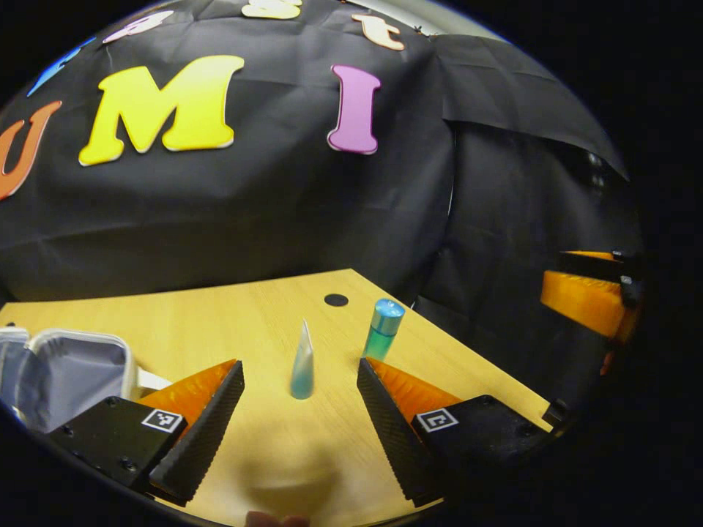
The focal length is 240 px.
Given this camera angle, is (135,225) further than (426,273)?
No

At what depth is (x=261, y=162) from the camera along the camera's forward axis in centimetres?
41.1

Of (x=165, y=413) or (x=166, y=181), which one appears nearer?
(x=165, y=413)

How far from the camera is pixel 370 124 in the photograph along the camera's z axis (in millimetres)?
498

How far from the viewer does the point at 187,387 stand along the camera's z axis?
3.19 inches

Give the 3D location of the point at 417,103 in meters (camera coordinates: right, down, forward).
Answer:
(0.245, -0.566, 0.549)

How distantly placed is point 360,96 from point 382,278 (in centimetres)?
61.7

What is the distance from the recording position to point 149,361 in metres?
0.212

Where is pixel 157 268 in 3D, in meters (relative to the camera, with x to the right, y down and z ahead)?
(-0.400, 0.012, 0.359)

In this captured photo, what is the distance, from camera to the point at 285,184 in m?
0.460

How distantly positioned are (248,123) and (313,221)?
29.8 cm

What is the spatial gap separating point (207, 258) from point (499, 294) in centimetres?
83.7

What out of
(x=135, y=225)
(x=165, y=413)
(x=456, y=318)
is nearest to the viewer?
(x=165, y=413)

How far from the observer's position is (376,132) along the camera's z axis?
522 millimetres

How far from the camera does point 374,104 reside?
478 millimetres

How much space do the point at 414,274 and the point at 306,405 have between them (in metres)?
0.667

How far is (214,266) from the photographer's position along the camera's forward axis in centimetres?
43.8
